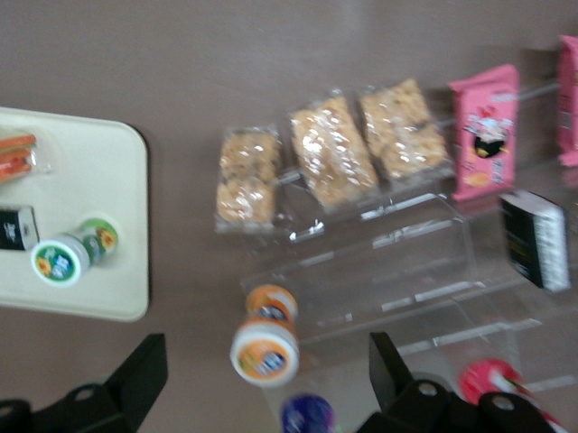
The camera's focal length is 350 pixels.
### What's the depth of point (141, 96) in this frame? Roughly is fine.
In camera coordinates, point (141, 96) has a depth of 40 centimeters.

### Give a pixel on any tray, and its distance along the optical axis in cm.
(91, 171), 42 centimeters

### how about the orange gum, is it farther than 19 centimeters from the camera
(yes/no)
yes

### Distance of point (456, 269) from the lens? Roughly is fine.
The camera's distance to point (456, 269) comes out to 44 centimeters.

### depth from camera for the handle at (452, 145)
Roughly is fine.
I don't see a handle.

